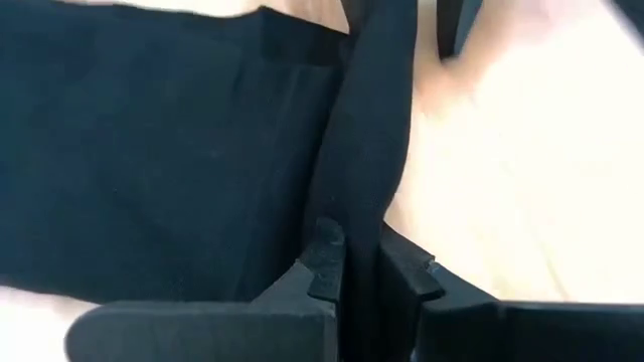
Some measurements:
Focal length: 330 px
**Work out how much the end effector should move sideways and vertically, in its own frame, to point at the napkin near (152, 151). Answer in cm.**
Shift 7.0 centimetres to the left and 2.8 centimetres up.

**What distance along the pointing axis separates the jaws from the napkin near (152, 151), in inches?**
Roughly 0.5 inches.

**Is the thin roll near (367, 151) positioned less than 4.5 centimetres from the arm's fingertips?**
yes

